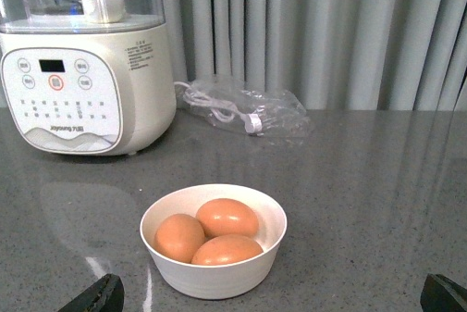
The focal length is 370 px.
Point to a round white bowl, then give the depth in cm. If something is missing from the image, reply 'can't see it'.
[214, 276], 26cm

